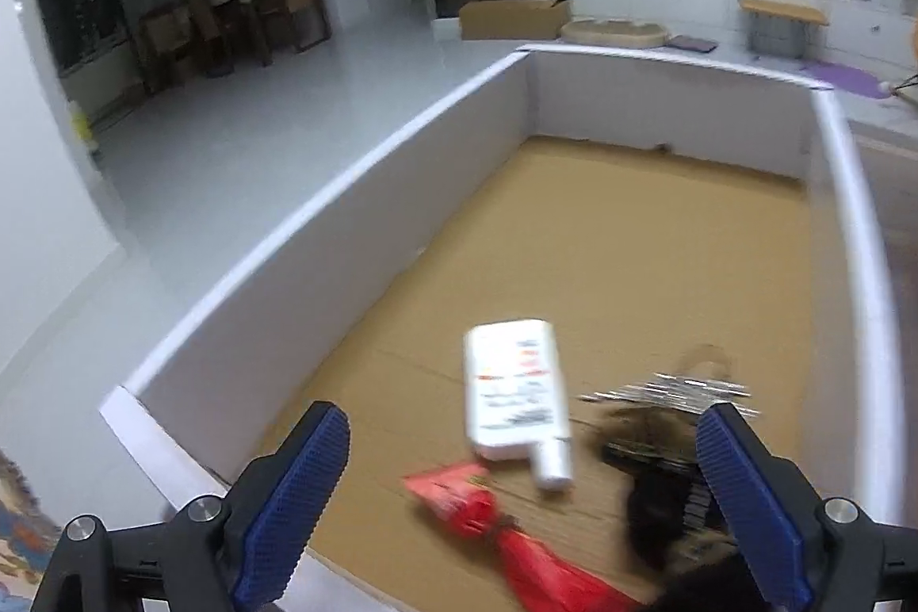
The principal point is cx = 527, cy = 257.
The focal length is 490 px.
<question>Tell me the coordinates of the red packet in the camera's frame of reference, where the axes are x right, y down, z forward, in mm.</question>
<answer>(6, 124, 190)</answer>
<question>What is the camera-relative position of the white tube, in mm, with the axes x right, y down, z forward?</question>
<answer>(0, 65, 255)</answer>
